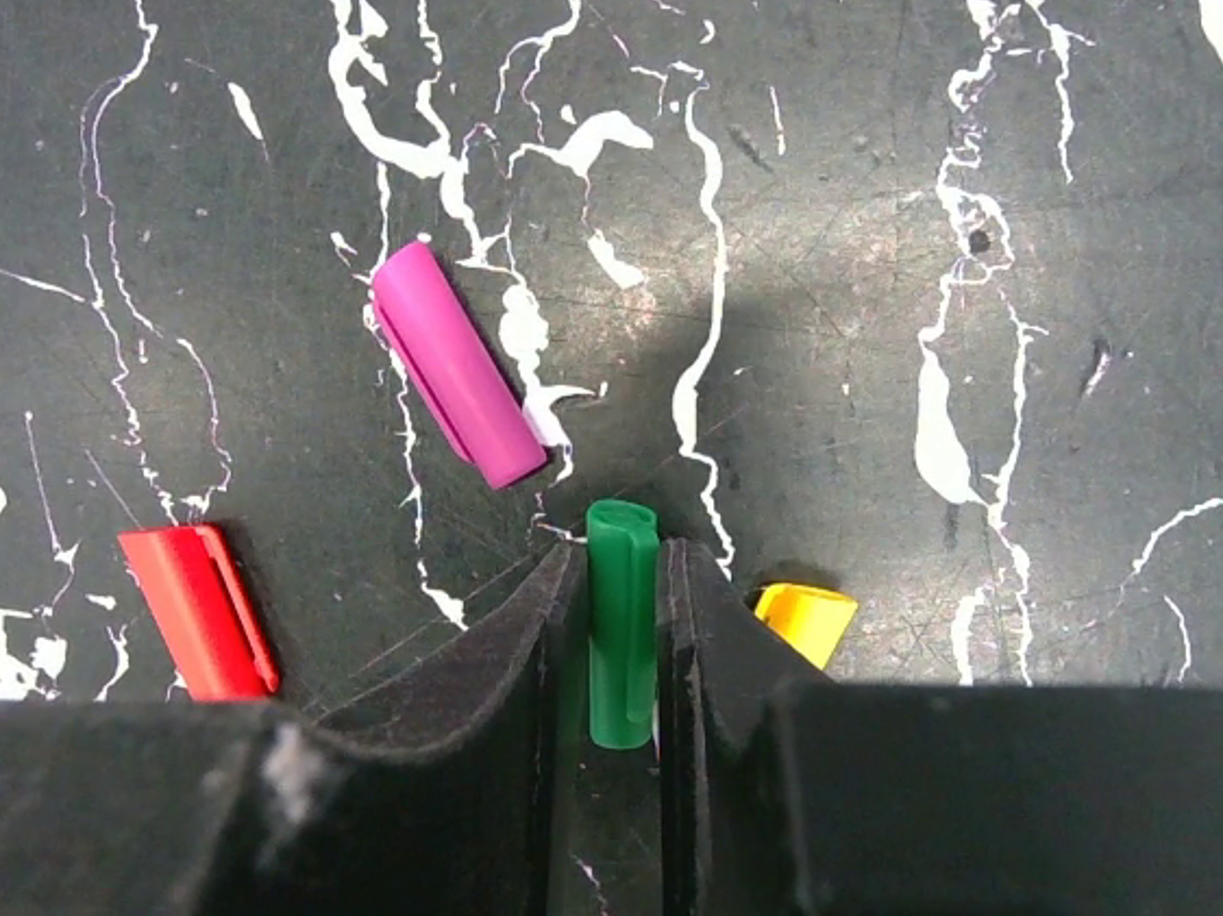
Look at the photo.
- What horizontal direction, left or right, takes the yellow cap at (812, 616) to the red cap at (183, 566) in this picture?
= left
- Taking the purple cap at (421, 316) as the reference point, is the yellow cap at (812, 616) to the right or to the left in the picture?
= right
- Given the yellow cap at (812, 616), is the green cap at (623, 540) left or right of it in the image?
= left
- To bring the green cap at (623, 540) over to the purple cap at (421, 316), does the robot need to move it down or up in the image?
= up
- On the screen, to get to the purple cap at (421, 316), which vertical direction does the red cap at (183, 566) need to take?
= up
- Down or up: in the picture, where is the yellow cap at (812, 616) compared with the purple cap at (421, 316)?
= down
